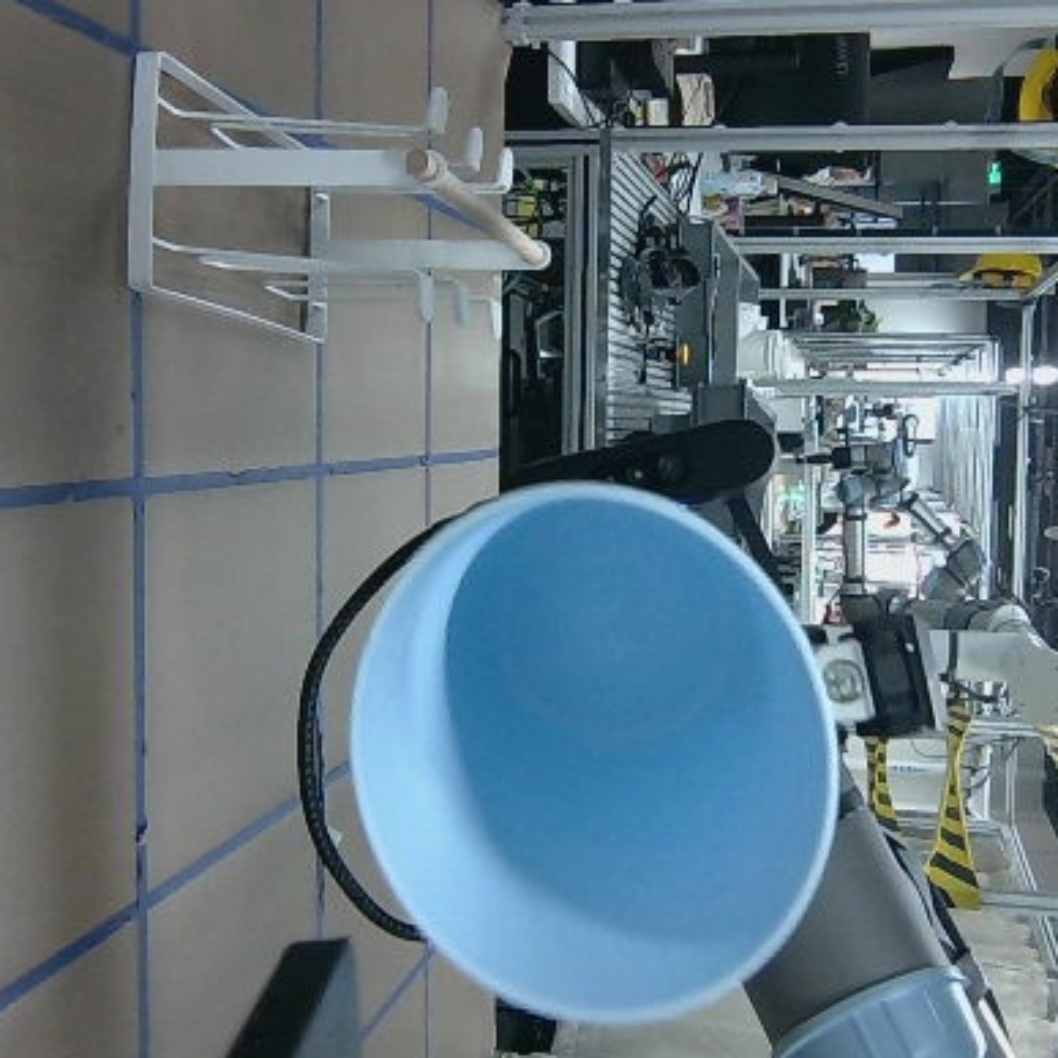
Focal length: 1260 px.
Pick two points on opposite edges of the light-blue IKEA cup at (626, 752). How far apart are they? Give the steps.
Actual size: about 8.4 cm
Opposite edges: (353, 752), (835, 752)
Apparent size = 835 - 353 = 482 px
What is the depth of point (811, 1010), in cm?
43.9
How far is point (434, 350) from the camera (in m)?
1.168
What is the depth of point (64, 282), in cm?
62.9
